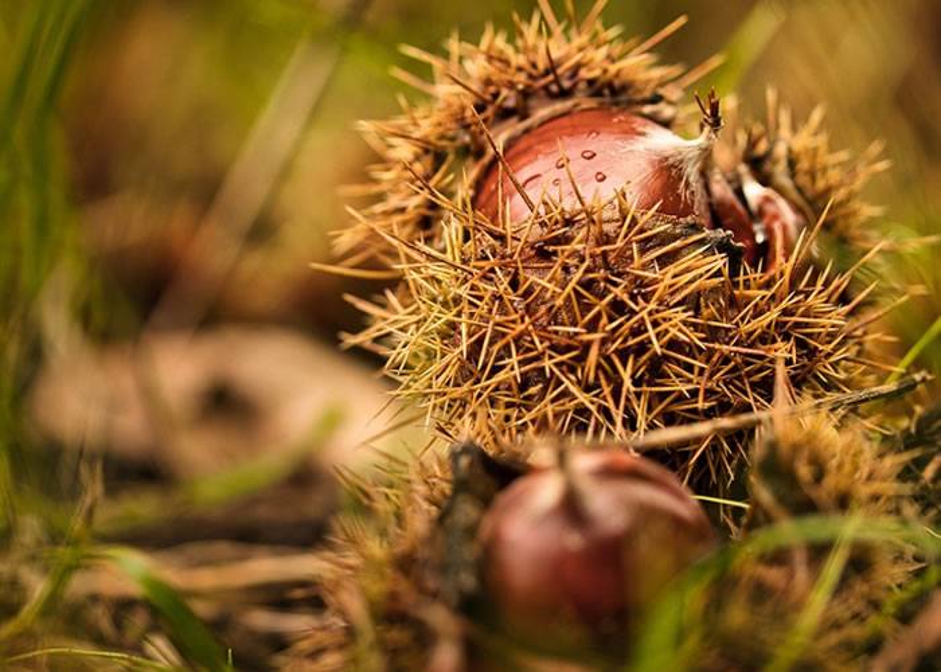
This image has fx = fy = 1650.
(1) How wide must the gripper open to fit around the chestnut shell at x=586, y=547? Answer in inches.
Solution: 0.9 in.
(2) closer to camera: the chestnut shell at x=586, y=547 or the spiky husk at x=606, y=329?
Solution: The chestnut shell.
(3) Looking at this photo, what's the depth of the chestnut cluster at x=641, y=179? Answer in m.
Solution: 0.208 m.
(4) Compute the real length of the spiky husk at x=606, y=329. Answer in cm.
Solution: 6.5 cm.
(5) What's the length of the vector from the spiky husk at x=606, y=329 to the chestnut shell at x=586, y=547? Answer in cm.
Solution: 3.9 cm.
